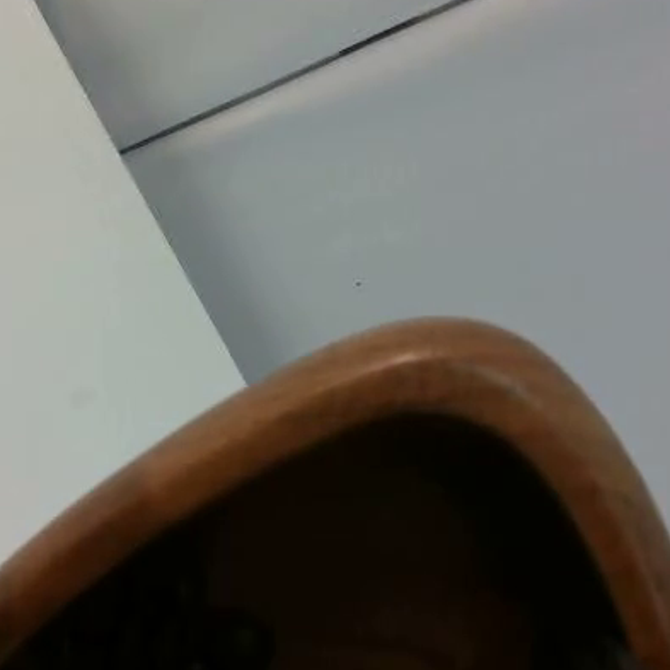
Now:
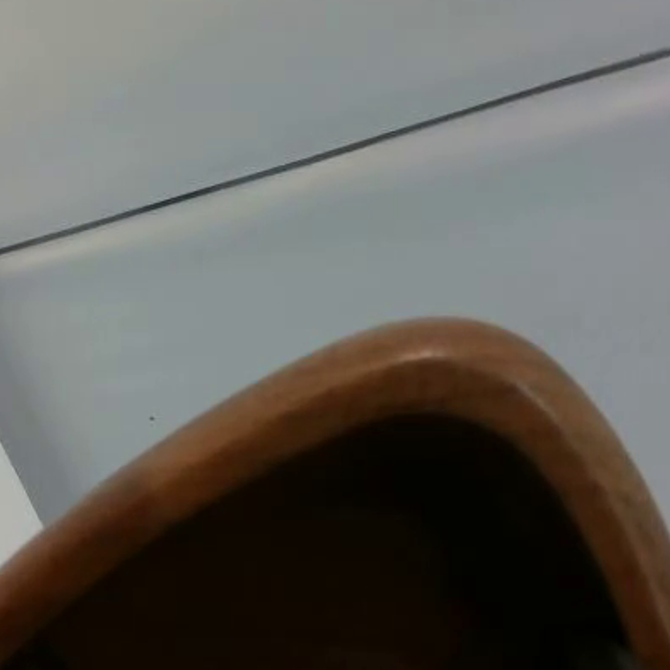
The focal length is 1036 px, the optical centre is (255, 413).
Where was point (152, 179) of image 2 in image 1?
[346, 21]
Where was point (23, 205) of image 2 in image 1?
[216, 67]
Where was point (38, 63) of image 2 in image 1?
out of view
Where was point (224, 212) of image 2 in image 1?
[426, 49]
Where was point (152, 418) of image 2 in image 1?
[360, 285]
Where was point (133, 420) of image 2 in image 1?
[341, 288]
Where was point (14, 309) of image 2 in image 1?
[215, 180]
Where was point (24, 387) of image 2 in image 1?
[231, 262]
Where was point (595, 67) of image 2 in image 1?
out of view
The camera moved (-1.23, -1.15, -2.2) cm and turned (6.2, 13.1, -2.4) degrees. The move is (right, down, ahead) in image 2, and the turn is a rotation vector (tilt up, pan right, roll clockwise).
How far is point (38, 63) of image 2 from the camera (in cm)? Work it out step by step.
Same point in image 1: out of view, so can't triangulate
Depth by eye ≈ 49.9 cm
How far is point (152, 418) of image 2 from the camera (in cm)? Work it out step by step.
Same point in image 1: (360, 285)
Lens distortion: small
Corrected for the turn = (360, 285) rotated by (-6.2, -13.1, 2.4) degrees = (125, 398)
Shift in x = 125 - 152 = -27 px
Pixels from centre = 125 - 255 = -130 px
Depth = (focal length * move right - pixels from centre * move ahead) / shift = (1036 * (-1.23) - (-130) * (-2.2)) / (-27) = (-1274.28 - 286) / (-27) = -1560.28 / (-27) = 57.8 cm
